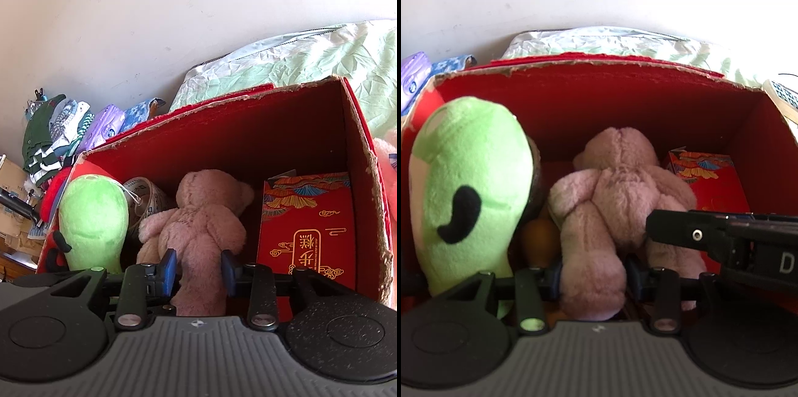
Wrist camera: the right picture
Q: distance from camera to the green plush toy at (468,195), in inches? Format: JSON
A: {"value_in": 3.3}
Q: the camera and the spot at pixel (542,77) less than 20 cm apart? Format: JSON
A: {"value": true}
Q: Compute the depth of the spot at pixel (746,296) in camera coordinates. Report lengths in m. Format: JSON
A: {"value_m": 0.068}
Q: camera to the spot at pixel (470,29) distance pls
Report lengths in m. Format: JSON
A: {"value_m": 0.376}
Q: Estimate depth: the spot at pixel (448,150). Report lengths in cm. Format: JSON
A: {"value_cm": 8.0}
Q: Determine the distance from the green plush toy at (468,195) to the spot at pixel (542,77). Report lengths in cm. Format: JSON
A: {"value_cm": 10.7}
